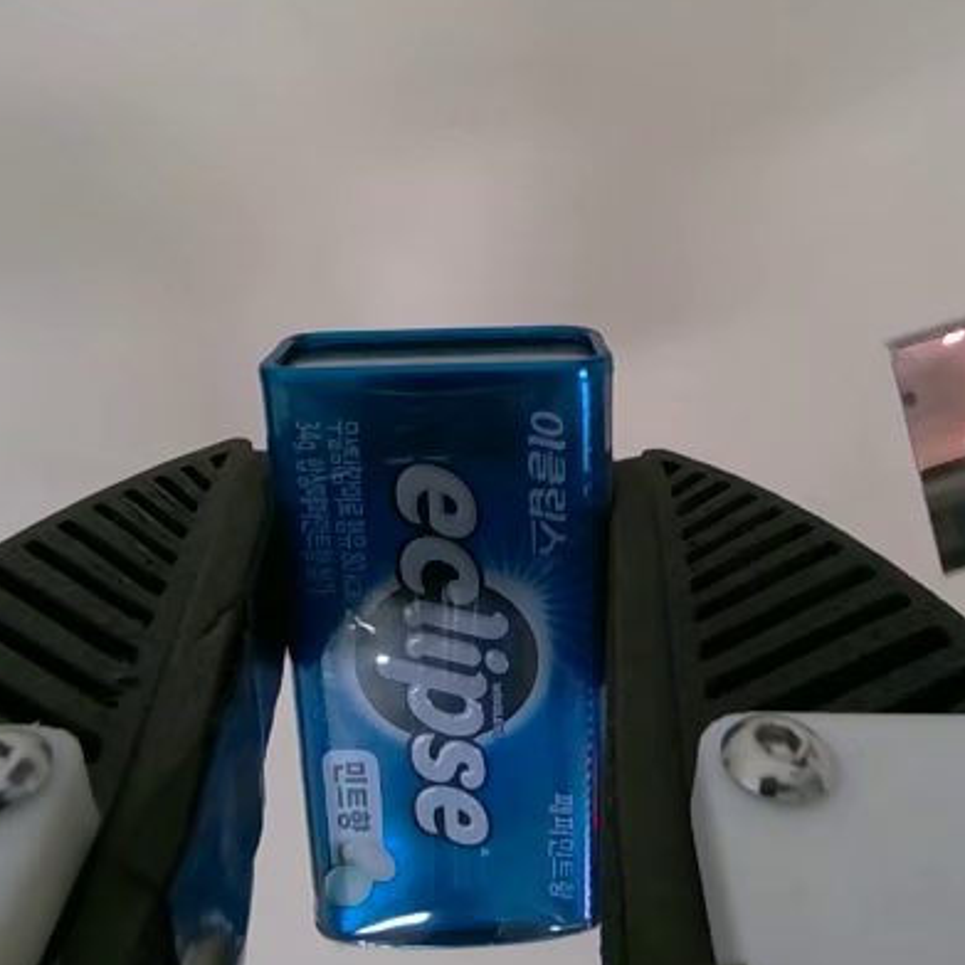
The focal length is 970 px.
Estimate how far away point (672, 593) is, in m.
0.094
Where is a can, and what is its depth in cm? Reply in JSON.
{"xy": [445, 452], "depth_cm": 10.9}
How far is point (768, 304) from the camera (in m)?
0.231
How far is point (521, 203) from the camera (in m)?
0.226
